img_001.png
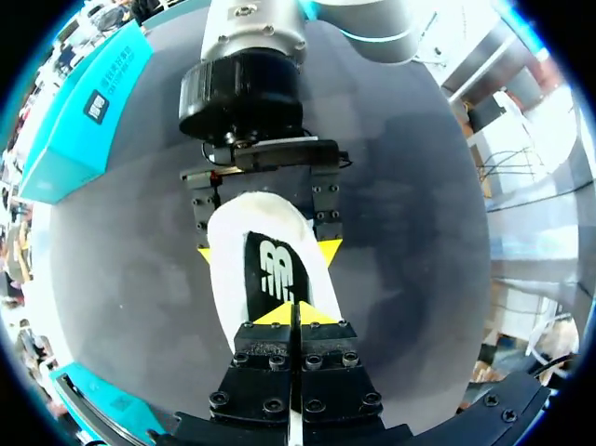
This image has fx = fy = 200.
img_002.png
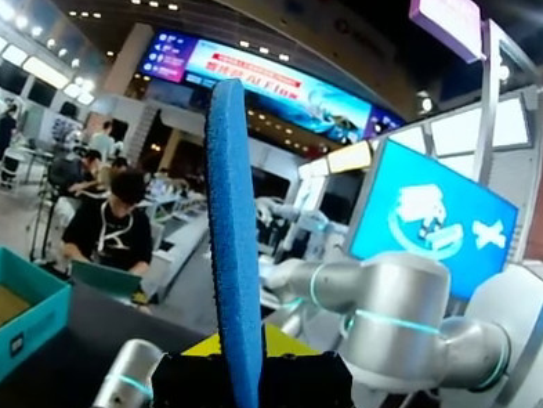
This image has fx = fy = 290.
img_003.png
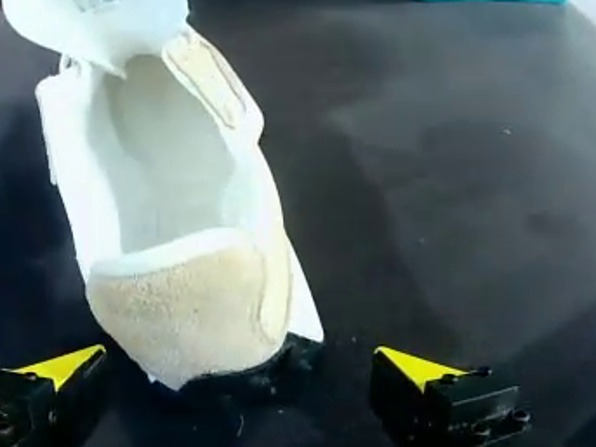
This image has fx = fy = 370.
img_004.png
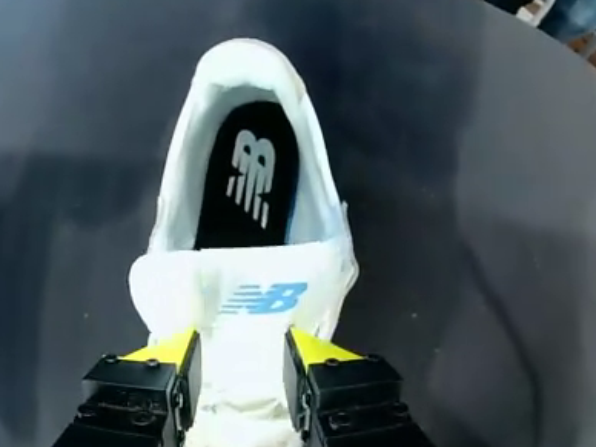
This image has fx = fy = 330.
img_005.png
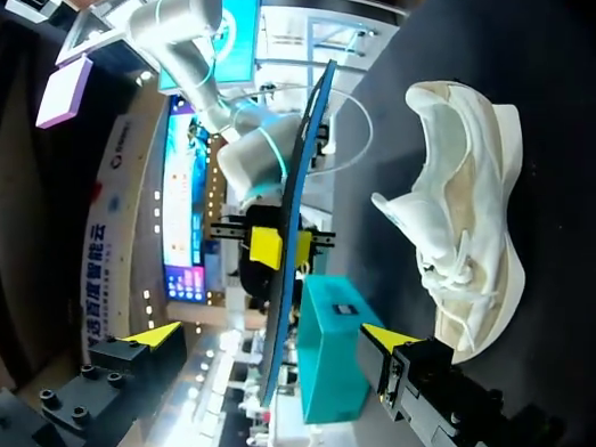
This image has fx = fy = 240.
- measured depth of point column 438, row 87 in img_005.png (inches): 7
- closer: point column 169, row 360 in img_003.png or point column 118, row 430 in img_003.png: point column 169, row 360 in img_003.png
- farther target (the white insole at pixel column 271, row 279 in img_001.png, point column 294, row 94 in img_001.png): white insole at pixel column 271, row 279 in img_001.png
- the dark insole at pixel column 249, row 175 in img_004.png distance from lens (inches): 8
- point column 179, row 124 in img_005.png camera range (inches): 224
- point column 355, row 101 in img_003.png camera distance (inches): 11
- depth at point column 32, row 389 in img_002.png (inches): 15
